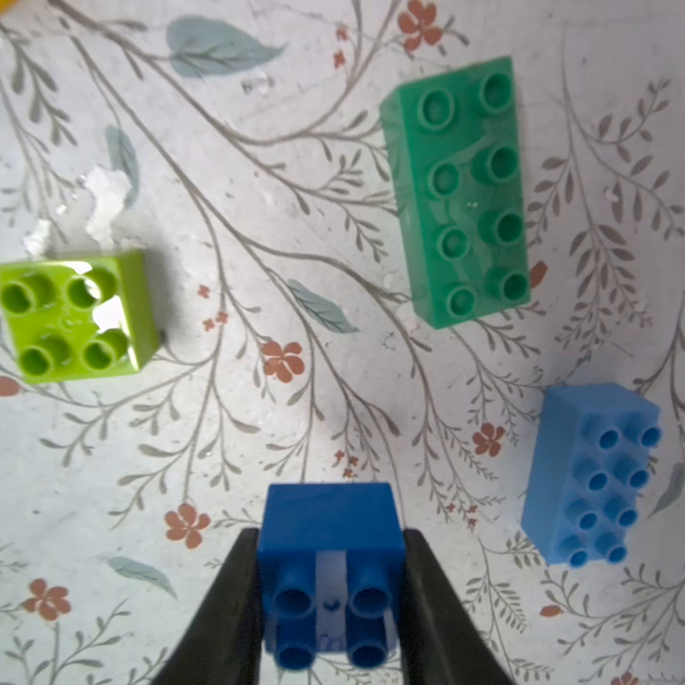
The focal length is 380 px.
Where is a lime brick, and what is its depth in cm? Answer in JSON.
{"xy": [77, 303], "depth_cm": 10.0}
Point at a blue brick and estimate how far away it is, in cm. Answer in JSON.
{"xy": [599, 436], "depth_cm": 13.2}
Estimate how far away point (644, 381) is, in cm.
15.7
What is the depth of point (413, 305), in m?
0.133
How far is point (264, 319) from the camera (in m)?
0.131
